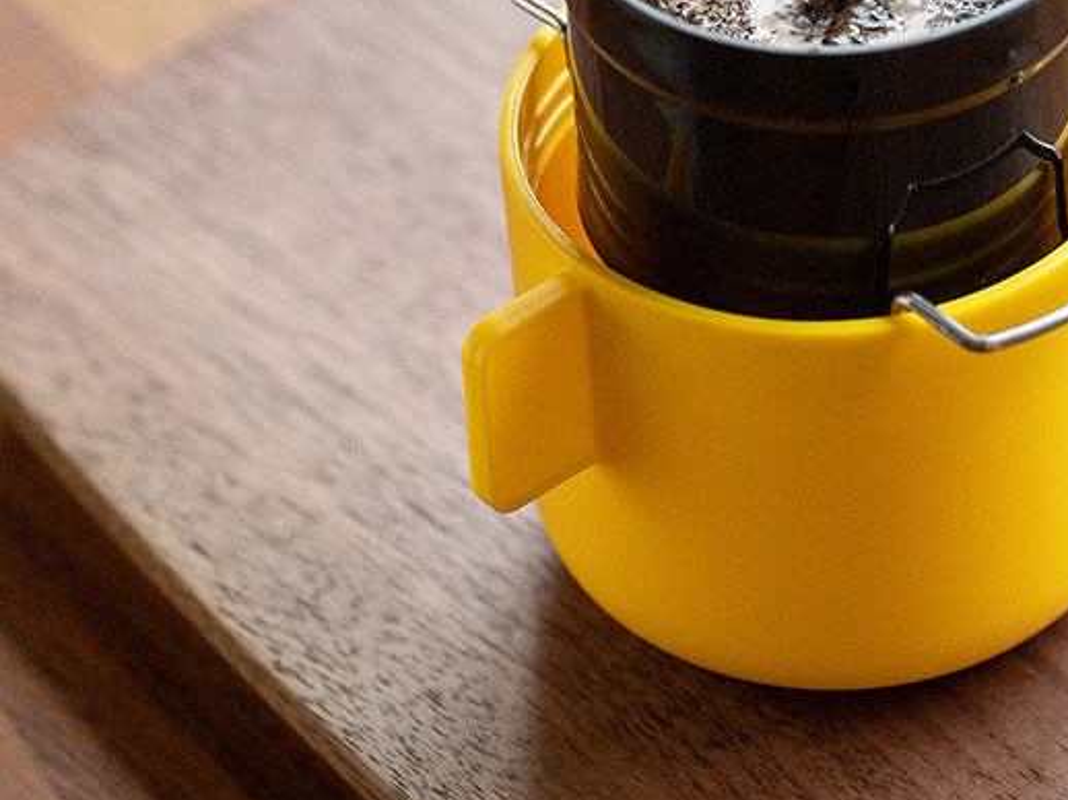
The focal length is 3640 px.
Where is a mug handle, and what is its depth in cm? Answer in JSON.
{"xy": [528, 396], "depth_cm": 50.2}
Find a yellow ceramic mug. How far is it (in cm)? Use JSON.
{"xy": [823, 429], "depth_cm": 49.5}
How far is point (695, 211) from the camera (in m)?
0.49
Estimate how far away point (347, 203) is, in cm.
62.0
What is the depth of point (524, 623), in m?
0.55
